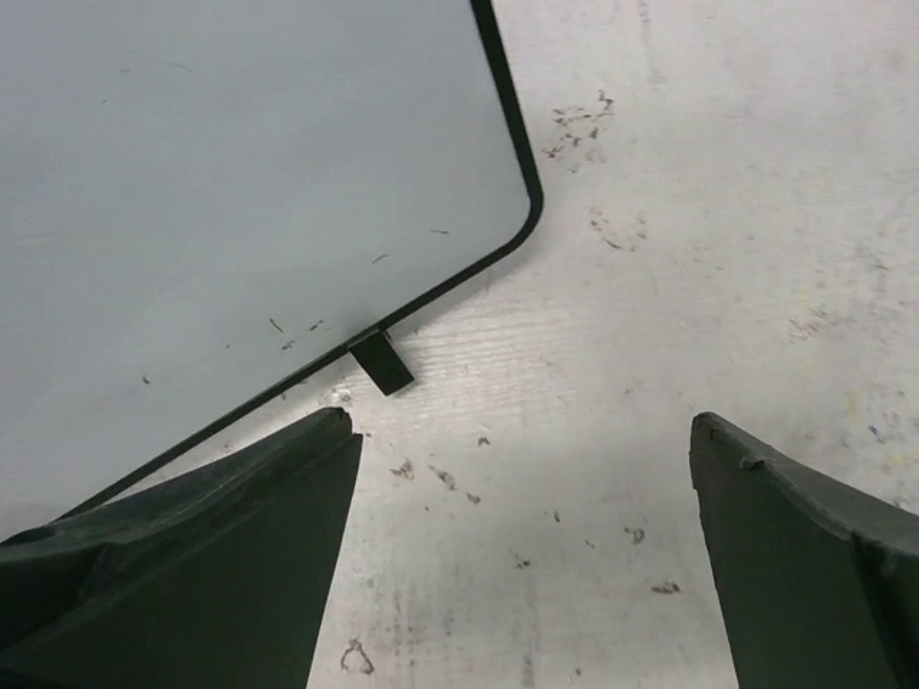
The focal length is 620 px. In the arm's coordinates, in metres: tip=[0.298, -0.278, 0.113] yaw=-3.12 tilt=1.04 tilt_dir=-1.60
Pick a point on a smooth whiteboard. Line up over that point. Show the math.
Smooth whiteboard: at (229, 171)
Going straight down, the gripper lands at: (510, 432)
Offset right in the image ≈ -0.073 m
Offset up in the image ≈ 0.062 m
Image right, in the arm's axes = (cos(yaw), sin(yaw)) = (cos(-3.12), sin(-3.12)) = (-1.000, -0.022)
Image up, in the arm's axes = (-sin(yaw), cos(yaw)) = (0.022, -1.000)
Move = offset right × image right + offset up × image up = -0.073 × (-1.000, -0.022) + 0.062 × (0.022, -1.000) = (0.074, -0.060) m
New position = tip + move = (0.298, -0.278) + (0.074, -0.060) = (0.372, -0.338) m
Length of the move = √(0.074² + (-0.060)²) = 0.095 m
Already lined up (within 0.02 m)? 0.095 ≥ 0.02, so no
